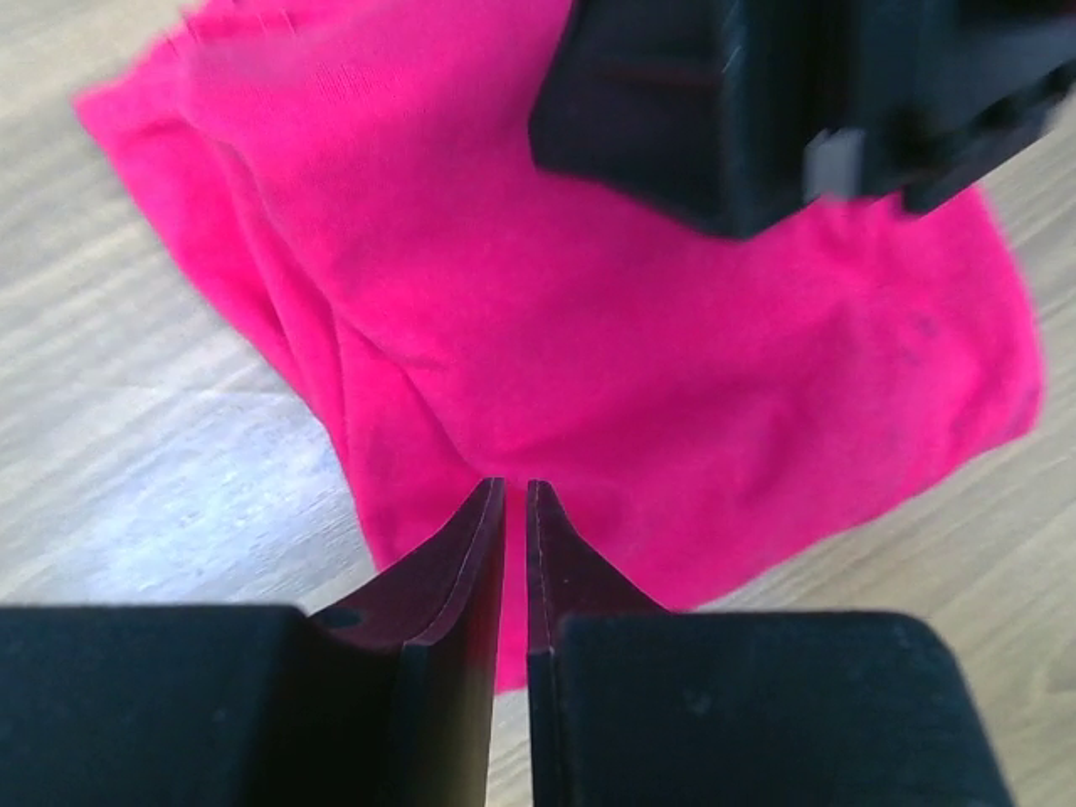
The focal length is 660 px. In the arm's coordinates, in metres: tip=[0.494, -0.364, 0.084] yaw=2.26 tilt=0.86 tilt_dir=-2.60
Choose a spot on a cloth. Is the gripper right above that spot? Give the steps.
Cloth: at (479, 315)
Going straight down, the gripper lands at: (499, 476)
Offset right in the image ≈ -0.006 m
Offset up in the image ≈ 0.043 m
Image right, in the arm's axes = (cos(yaw), sin(yaw)) = (cos(2.26), sin(2.26)) = (-0.636, 0.772)
Image up, in the arm's axes = (-sin(yaw), cos(yaw)) = (-0.772, -0.636)
Move = offset right · image right + offset up · image up = -0.006 · (-0.636, 0.772) + 0.043 · (-0.772, -0.636) = (-0.029, -0.032) m
Goal = tip + move = (0.494, -0.364) + (-0.029, -0.032) = (0.465, -0.396) m
Length of the move = √((-0.029)² + (-0.032)²) = 0.043 m
Lined up (within 0.02 m)? 0.043 ≥ 0.02, so no
